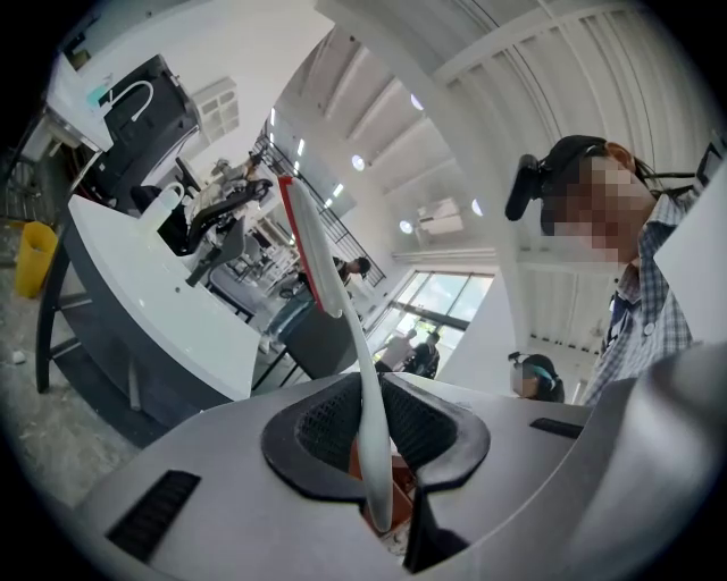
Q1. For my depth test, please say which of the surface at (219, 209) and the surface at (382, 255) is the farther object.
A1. surface at (382, 255)

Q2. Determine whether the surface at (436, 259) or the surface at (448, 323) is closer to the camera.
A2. surface at (448, 323)

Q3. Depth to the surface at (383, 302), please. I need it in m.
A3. 6.33

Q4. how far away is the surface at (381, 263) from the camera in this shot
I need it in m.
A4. 7.05

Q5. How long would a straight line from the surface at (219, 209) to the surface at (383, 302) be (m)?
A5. 5.80

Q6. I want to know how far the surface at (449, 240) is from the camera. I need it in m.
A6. 5.75

